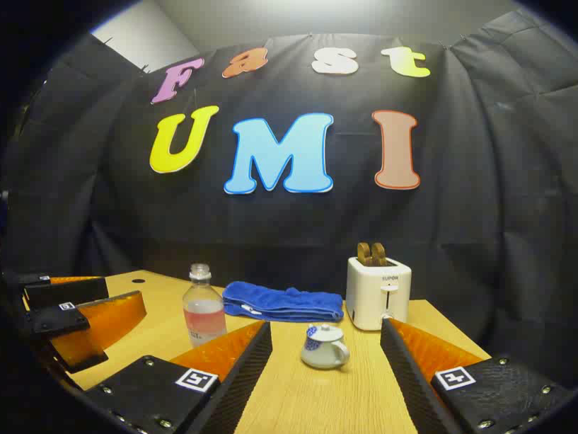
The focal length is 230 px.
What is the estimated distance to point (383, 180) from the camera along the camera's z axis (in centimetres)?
65.9

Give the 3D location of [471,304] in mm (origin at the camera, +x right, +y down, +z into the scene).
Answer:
(556, 308, 481)

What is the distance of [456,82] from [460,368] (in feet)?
3.59

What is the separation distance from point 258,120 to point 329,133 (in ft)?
0.86

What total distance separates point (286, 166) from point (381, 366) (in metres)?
0.66

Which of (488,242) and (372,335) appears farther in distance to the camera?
(488,242)

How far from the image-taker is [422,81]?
0.65 metres

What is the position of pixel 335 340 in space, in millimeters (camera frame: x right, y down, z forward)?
(66, 218, 297)

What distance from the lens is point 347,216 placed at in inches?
26.34

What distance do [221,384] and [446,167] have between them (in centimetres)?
83.7

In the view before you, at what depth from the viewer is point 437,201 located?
62.4 centimetres

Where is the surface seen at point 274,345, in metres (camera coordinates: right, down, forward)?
(-0.038, 0.285, 0.382)

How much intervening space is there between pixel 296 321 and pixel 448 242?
536 mm

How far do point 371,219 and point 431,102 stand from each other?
59.2 cm

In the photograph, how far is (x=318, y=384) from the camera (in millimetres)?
250

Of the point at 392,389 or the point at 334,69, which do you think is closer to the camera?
the point at 392,389

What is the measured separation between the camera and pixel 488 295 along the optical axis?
0.44 m

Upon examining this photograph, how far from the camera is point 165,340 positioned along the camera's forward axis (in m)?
0.35

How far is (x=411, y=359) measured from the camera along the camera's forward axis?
0.259ft

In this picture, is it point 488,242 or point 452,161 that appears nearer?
point 488,242

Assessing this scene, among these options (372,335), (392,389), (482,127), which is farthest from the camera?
(482,127)

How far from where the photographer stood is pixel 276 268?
2.305 feet

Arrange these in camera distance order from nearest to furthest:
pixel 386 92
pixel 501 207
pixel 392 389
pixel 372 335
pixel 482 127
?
pixel 392 389 → pixel 372 335 → pixel 501 207 → pixel 482 127 → pixel 386 92
